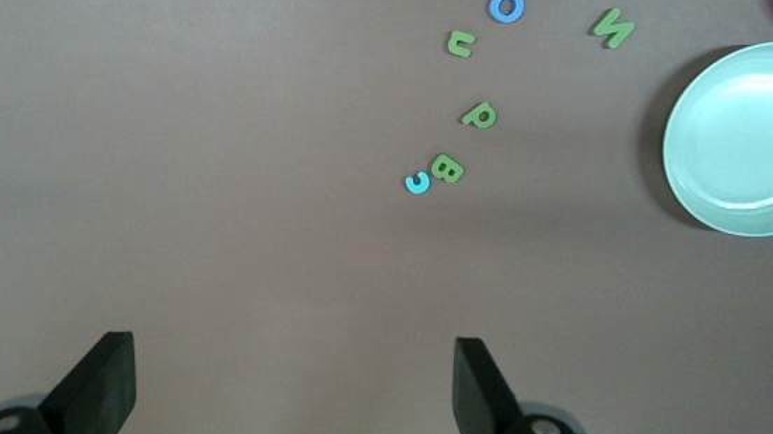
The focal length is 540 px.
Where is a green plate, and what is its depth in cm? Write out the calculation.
Location: (719, 137)
Edge pixels: (718, 62), (718, 228)
Apparent size = 228 - 62 = 166 px
Real size ≈ 17.3 cm
Distance from the camera = focal length × real size / apparent size = 540 × 17.3 / 166 = 56.3 cm
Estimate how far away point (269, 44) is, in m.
0.582
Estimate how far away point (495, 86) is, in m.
0.574
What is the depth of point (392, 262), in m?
0.619
